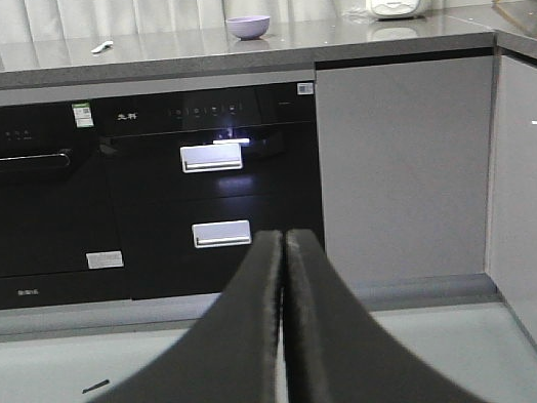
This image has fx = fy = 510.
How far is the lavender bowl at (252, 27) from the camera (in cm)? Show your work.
Real size ≈ 12.3 cm
Endpoints: (227, 30), (269, 26)
Size in the image = √((269 - 227)² + (30 - 26)²) = 42 px
Depth = focal length · real size / size in the image = 510 · 12.3 / 42 = 149.4 cm
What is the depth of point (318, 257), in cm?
10.1
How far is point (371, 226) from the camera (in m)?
1.465
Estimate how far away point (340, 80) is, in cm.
131.5
